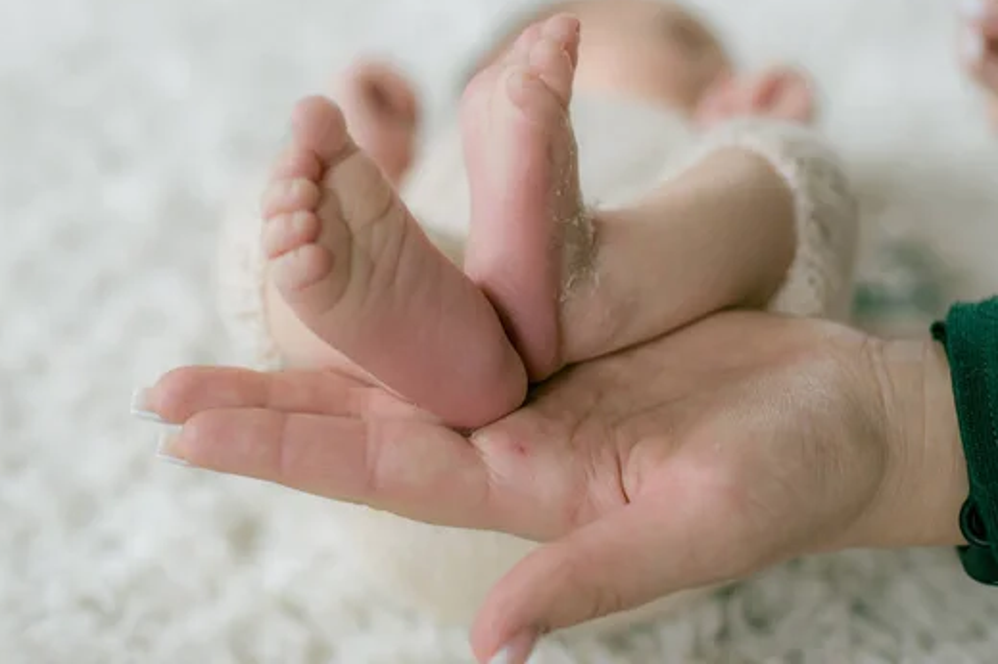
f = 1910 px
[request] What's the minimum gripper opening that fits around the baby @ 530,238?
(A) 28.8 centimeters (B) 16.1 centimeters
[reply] B
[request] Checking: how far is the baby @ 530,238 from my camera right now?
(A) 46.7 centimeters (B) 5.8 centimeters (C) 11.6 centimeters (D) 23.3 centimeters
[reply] A
